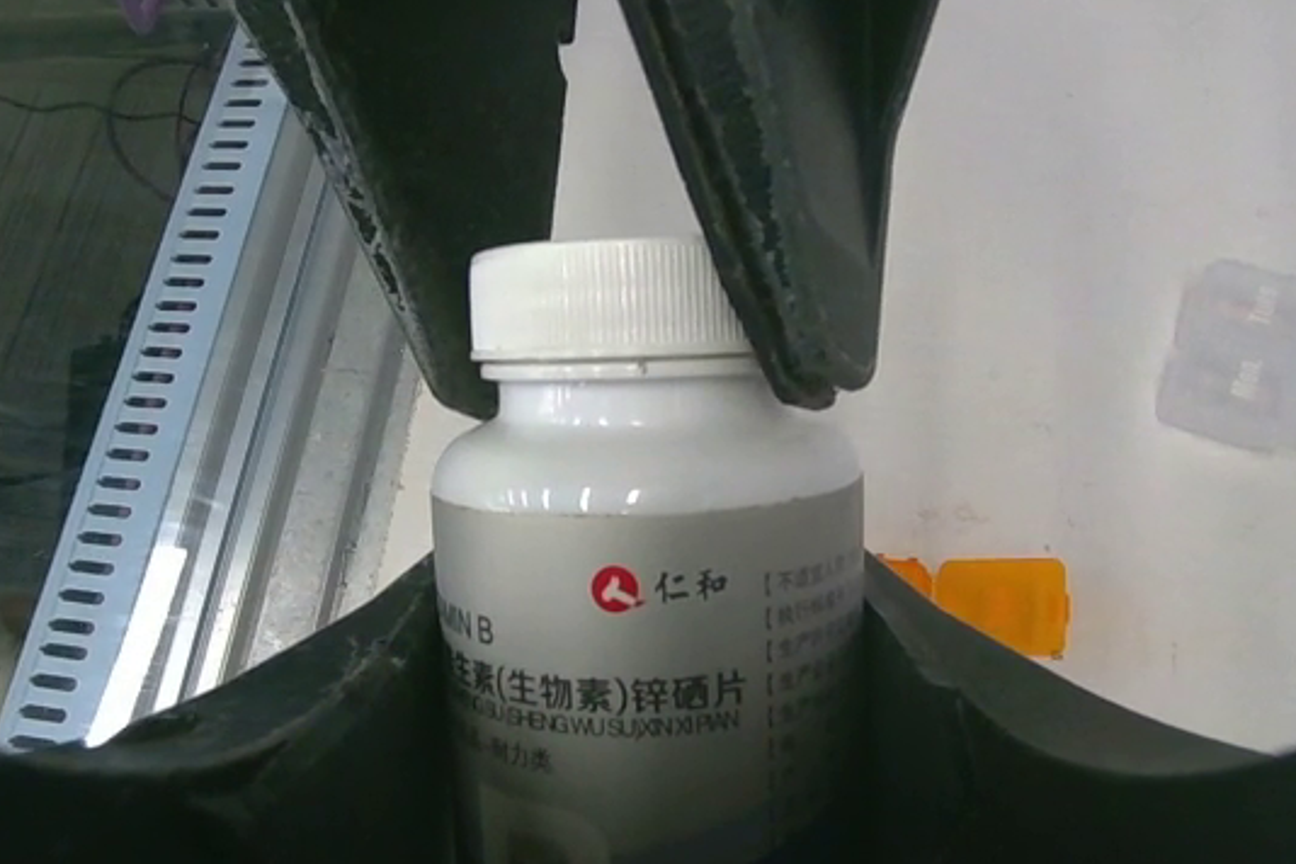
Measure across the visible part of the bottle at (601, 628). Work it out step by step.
Real size ≈ 4.6 cm
Edges: (442, 628), (857, 628)
Size in pixels = 857 - 442 = 415 px
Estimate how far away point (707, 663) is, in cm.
9.1
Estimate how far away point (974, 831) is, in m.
0.076
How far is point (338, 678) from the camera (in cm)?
8.8
